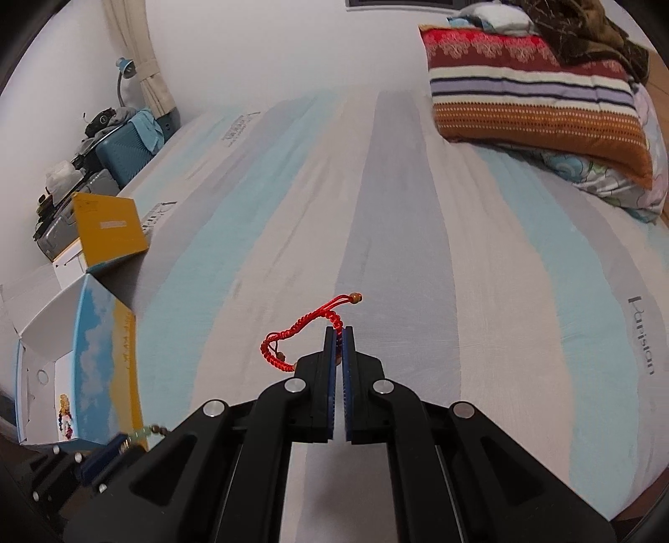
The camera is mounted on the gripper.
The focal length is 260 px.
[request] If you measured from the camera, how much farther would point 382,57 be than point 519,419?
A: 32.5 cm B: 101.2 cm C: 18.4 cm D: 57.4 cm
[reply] D
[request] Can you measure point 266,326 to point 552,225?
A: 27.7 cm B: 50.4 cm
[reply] B
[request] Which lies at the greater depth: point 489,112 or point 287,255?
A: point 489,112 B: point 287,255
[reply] A
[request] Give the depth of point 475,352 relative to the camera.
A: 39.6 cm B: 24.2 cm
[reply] B
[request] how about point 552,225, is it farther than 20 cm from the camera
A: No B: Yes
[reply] B
